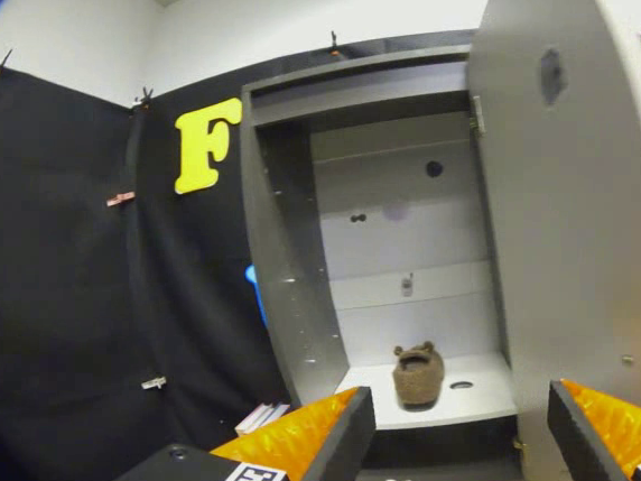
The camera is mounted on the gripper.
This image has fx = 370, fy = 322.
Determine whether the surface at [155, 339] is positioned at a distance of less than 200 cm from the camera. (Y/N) Y
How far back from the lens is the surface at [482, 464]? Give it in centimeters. The camera is 52.7 cm from the surface at [482, 464].
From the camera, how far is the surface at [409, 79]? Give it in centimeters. 50.1 cm from the camera.
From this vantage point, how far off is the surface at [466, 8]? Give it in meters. The camera is 0.916 m from the surface at [466, 8].
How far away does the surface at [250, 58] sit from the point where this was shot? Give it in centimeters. It's about 112.8 cm away.
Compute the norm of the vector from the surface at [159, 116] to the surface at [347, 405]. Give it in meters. approx 1.348 m
